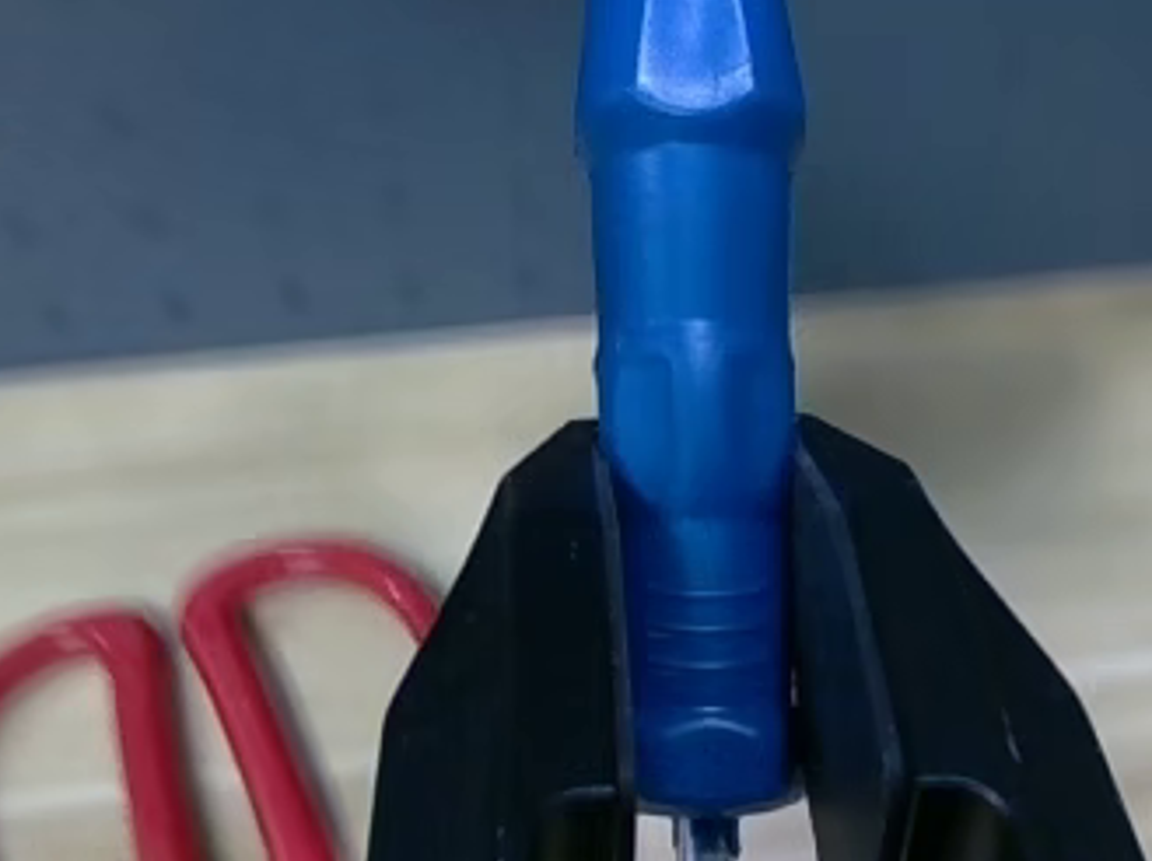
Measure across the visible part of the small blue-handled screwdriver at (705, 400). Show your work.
Real size ≈ 1.7 cm
Edges: (600, 400), (793, 400)
Size in the image = 793 − 600 = 193 px
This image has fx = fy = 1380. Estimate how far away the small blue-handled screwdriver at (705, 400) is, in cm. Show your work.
Distance = focal length × real size ÷ size in the image = 1380 × 1.7 ÷ 193 = 12.2 cm
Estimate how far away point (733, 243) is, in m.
0.118
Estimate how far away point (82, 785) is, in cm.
23.3
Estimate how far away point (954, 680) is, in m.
0.095
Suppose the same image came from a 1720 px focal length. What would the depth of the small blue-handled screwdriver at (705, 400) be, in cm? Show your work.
Distance = focal length × real size ÷ size in the image = 1720 × 1.7 ÷ 193 = 15.2 cm
